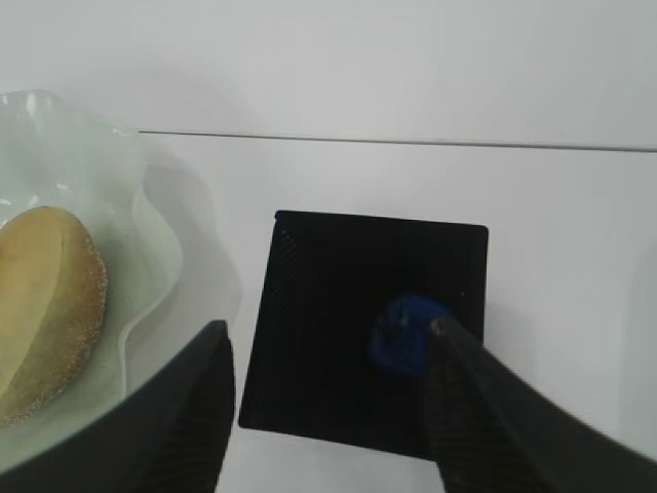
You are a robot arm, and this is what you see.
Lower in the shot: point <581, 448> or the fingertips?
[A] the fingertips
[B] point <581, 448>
B
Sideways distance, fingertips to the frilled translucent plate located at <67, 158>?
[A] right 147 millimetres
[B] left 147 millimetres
B
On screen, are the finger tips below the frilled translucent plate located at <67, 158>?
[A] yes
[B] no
A
